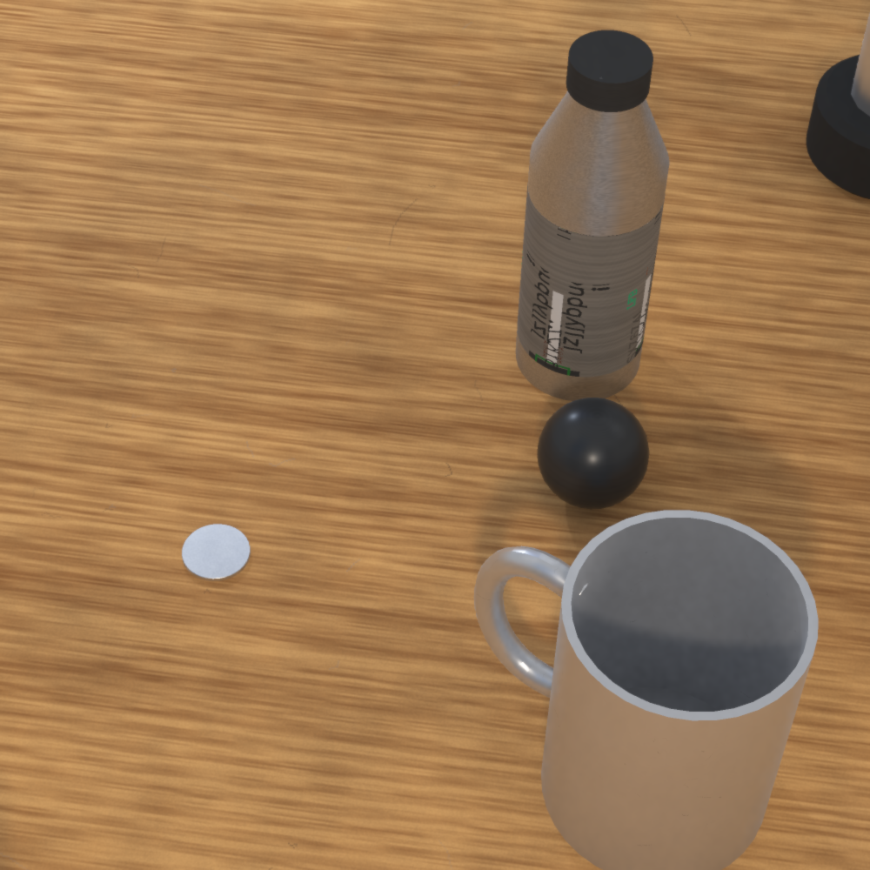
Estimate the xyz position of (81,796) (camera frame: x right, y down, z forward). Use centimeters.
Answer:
(-12.1, 12.4, 64.5)

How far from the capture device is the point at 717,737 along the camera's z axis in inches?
21.93

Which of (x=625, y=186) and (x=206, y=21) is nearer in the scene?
(x=625, y=186)

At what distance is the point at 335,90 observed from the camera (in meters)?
0.891

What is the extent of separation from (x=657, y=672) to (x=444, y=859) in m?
0.101

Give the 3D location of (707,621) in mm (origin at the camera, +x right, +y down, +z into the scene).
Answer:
(92, 63, 636)

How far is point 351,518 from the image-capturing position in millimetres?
725

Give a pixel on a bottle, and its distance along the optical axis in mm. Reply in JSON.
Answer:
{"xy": [592, 224], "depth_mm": 692}

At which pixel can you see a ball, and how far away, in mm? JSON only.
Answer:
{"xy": [592, 453], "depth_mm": 699}

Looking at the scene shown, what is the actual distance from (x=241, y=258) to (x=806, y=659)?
0.350 m

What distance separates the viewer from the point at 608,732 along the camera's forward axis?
1.872ft

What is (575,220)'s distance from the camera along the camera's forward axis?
0.692 m

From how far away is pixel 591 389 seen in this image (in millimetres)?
761

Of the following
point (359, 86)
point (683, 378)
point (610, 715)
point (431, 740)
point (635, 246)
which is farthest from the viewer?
point (359, 86)

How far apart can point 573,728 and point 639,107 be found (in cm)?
22.8

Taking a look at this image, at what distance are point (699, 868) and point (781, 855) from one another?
0.105 ft

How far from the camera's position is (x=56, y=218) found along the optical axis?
83.1 cm

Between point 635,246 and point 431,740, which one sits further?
point 635,246

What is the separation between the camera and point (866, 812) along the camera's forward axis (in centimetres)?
64.6
